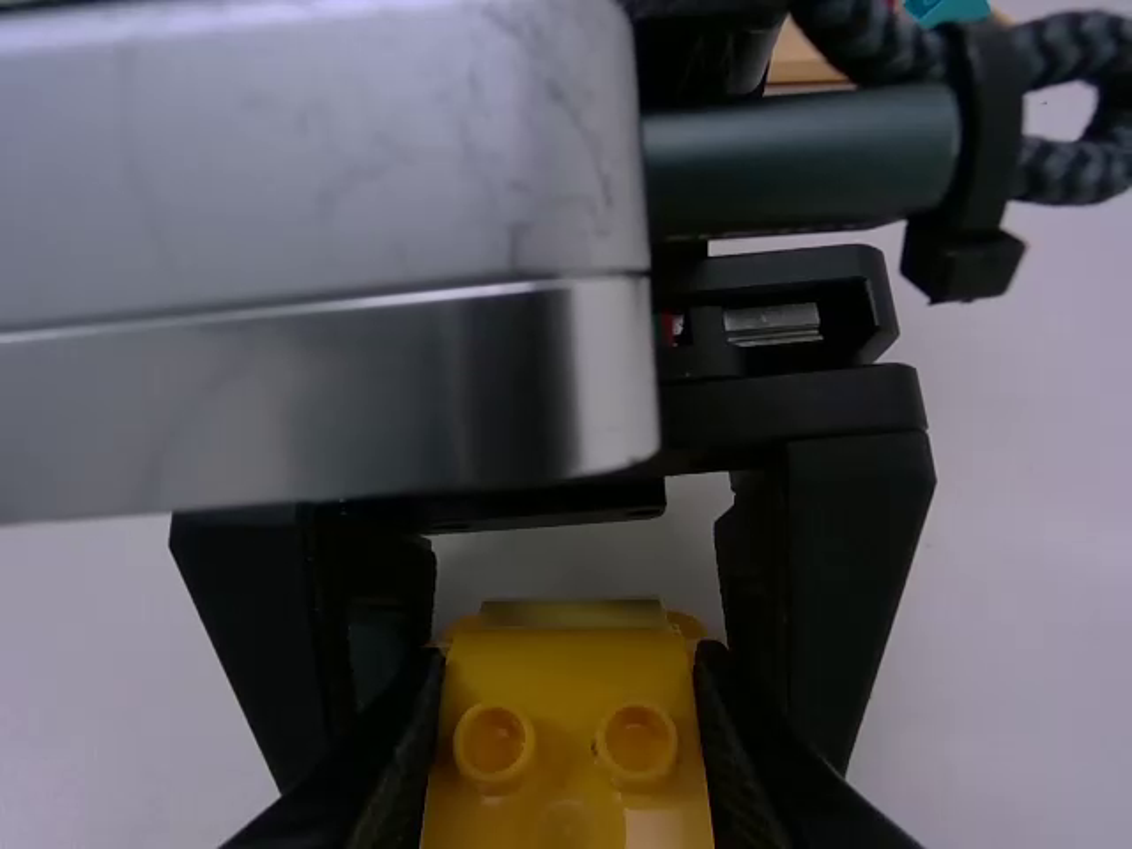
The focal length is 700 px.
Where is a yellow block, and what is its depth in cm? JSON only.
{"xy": [595, 715], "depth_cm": 7.2}
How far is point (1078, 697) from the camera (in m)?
0.133
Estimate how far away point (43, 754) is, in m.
0.139
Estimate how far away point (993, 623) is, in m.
0.144
